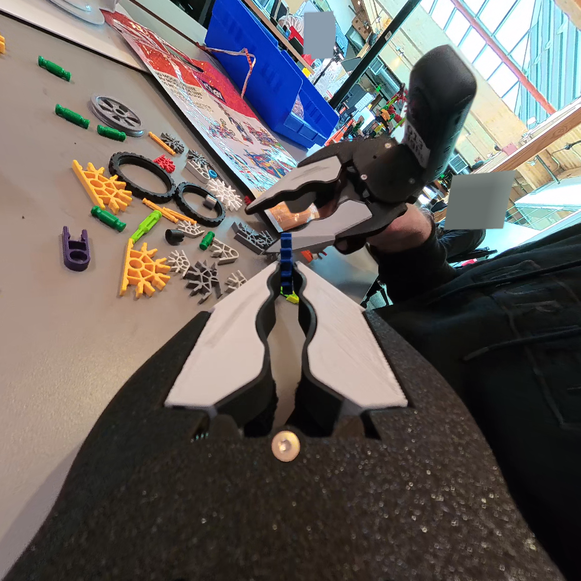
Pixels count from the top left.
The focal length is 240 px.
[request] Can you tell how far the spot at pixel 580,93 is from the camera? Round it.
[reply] The camera is 381 cm from the spot at pixel 580,93.
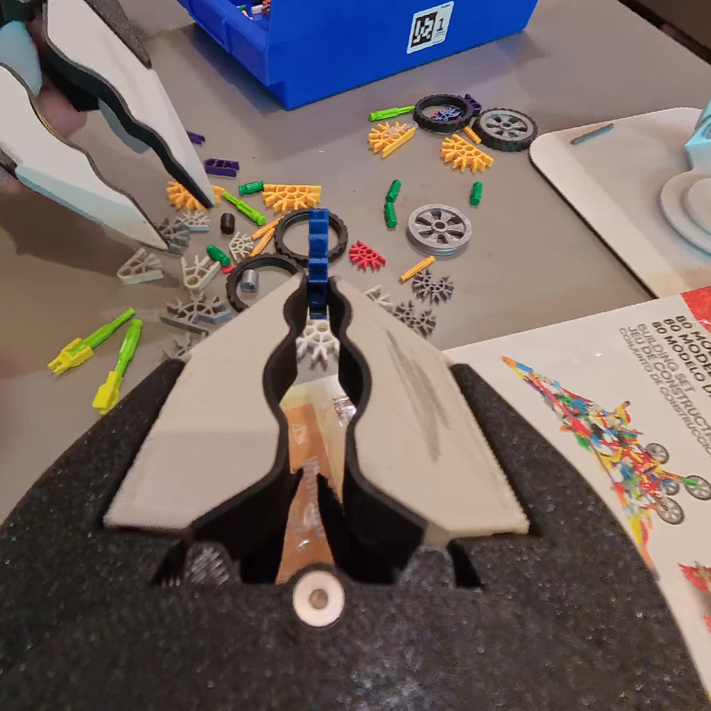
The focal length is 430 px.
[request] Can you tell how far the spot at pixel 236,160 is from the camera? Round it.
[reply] The camera is 28 cm from the spot at pixel 236,160.
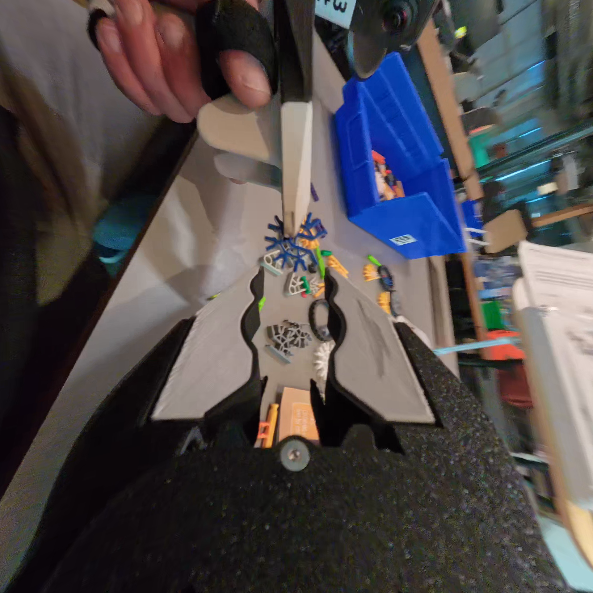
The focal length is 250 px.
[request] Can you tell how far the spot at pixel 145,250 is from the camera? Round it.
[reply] The camera is 15 cm from the spot at pixel 145,250.
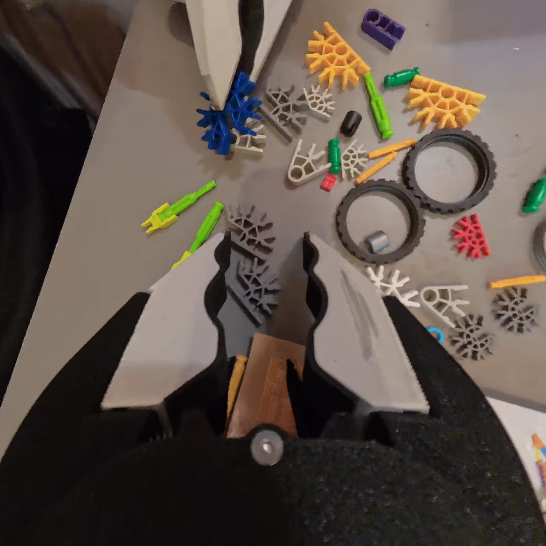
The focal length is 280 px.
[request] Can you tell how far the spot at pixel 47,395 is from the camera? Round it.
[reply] The camera is 6 cm from the spot at pixel 47,395.
